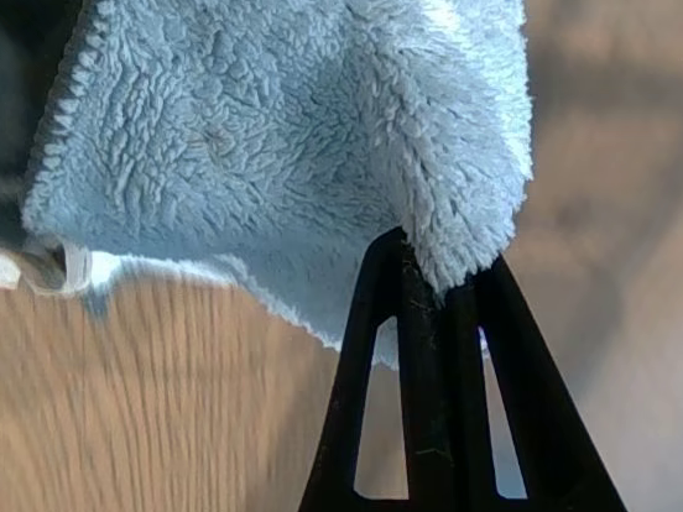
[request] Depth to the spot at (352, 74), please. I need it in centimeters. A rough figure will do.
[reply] Approximately 14 cm.
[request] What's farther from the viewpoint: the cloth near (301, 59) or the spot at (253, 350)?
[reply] The farther one is the spot at (253, 350).
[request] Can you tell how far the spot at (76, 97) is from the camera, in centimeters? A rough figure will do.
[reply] Roughly 15 cm from the viewpoint.
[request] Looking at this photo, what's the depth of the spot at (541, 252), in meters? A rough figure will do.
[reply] Maybe 0.34 m.
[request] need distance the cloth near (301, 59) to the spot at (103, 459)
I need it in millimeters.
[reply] About 241 mm apart.
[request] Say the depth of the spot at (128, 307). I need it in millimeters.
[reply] Around 284 mm.
